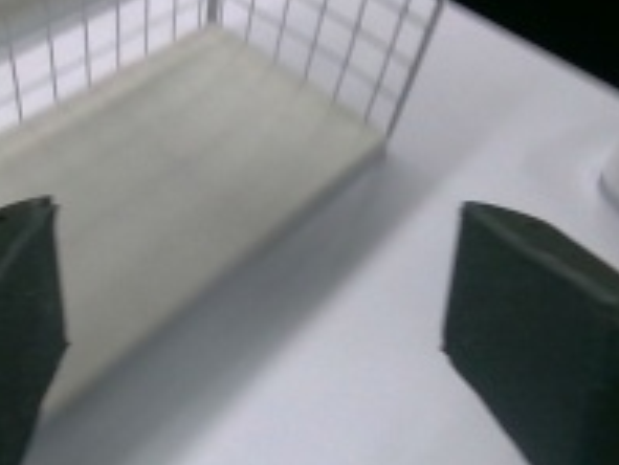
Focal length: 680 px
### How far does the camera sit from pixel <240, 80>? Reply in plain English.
Approximately 44 cm.

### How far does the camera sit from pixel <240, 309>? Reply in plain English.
Approximately 34 cm.

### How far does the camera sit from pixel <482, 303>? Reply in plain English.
Approximately 11 cm.

